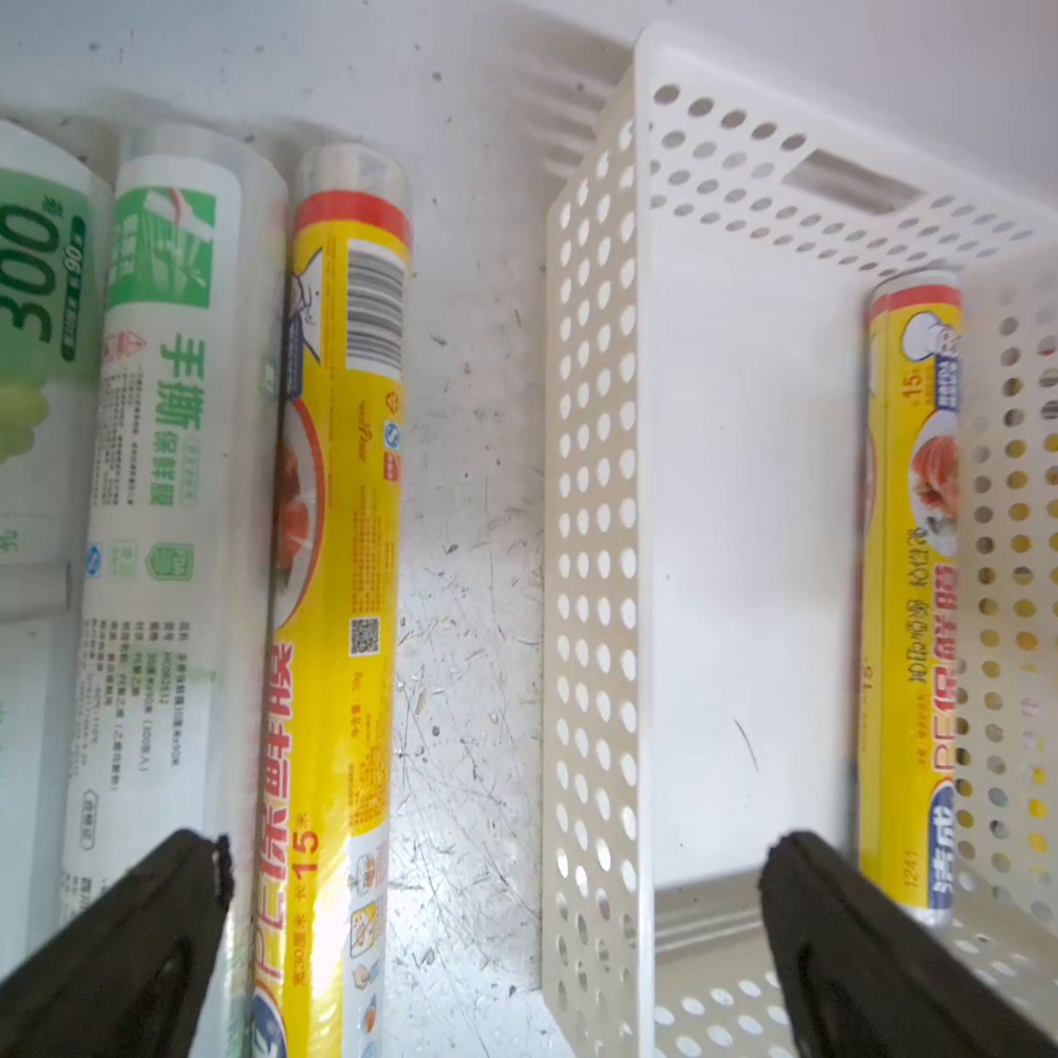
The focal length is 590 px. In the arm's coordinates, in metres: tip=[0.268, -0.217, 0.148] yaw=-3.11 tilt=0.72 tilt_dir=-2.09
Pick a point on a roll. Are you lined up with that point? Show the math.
Roll: at (189, 394)
Going straight down, the gripper lands at: (368, 743)
Gap right in the image ≈ -0.053 m
Gap up in the image ≈ 0.091 m
Image right, in the arm's axes = (cos(yaw), sin(yaw)) = (cos(-3.11), sin(-3.11)) = (-1.000, -0.032)
Image up, in the arm's axes = (-sin(yaw), cos(yaw)) = (0.032, -1.000)
Move = gap right × image right + gap up × image up = -0.053 × (-1.000, -0.032) + 0.091 × (0.032, -1.000) = (0.056, -0.089) m
Goal = tip + move = (0.268, -0.217) + (0.056, -0.089) = (0.324, -0.306) m
Distance to move = √(0.056² + (-0.089)²) = 0.105 m
Lined up (within 0.02 m)? 0.105 ≥ 0.02, so no
